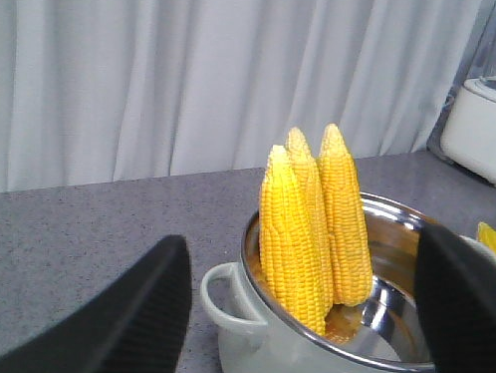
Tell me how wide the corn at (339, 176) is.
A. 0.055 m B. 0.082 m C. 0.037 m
C
